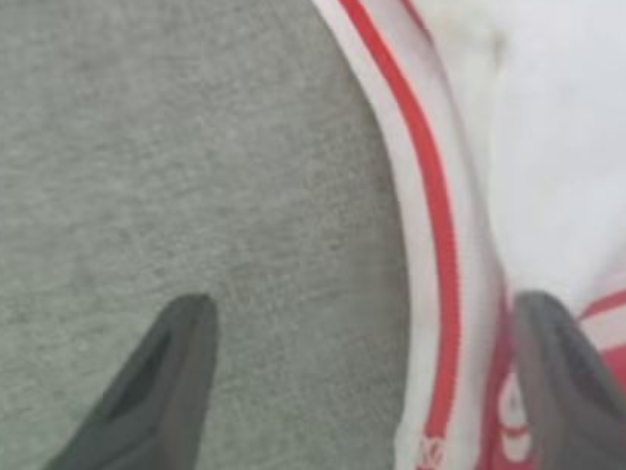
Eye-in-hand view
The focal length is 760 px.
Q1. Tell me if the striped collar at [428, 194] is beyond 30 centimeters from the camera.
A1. no

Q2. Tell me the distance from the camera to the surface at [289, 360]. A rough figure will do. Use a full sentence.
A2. The photo places the surface at [289, 360] at a depth of 15 centimeters.

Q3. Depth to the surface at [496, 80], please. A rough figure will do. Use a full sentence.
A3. From the viewpoint of this photo, the surface at [496, 80] is 13 centimeters away.

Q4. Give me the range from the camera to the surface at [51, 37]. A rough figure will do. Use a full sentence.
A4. The surface at [51, 37] sits 16 centimeters from the camera.

